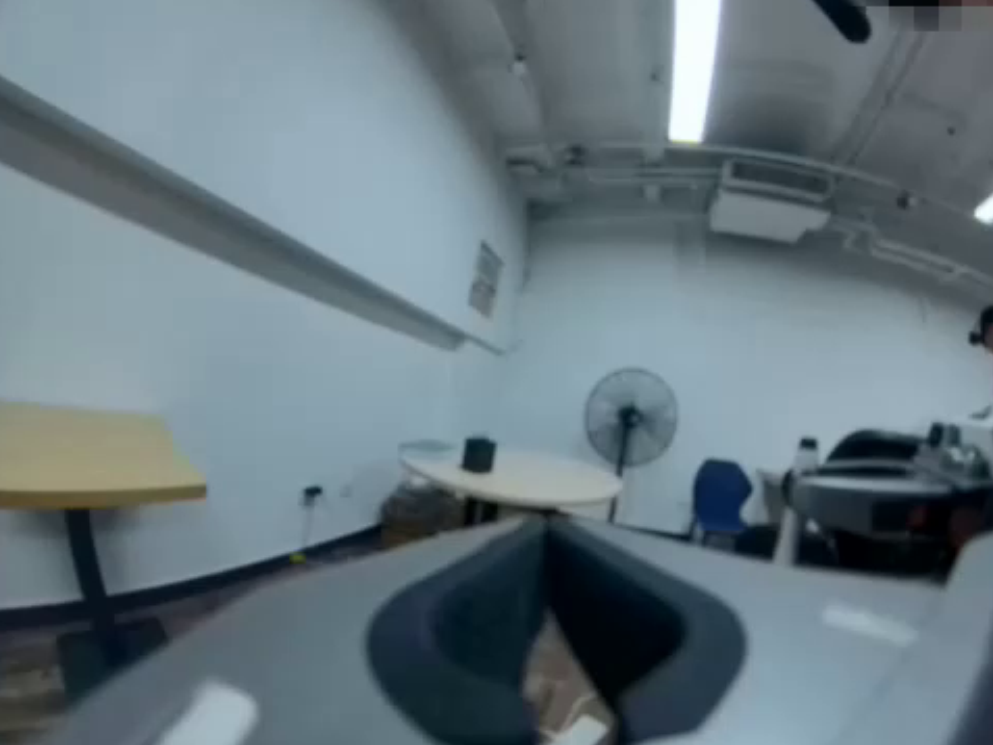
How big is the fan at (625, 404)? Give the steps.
Real size ≈ 79.7 cm
Endpoints: (610, 373), (652, 459)
Apparent size = sqrt((652 - 610)^2 + (459 - 373)^2) = 96 px
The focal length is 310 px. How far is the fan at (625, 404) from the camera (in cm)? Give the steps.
Depth = focal length * real size / apparent size = 310 * 79.7 / 96 = 257.4 cm
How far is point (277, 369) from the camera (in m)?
1.09
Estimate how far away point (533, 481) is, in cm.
111.0
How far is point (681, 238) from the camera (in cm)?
278.2
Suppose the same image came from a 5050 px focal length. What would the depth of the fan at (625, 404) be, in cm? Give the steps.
Depth = focal length * real size / apparent size = 5050 * 79.7 / 96 = 4192.6 cm
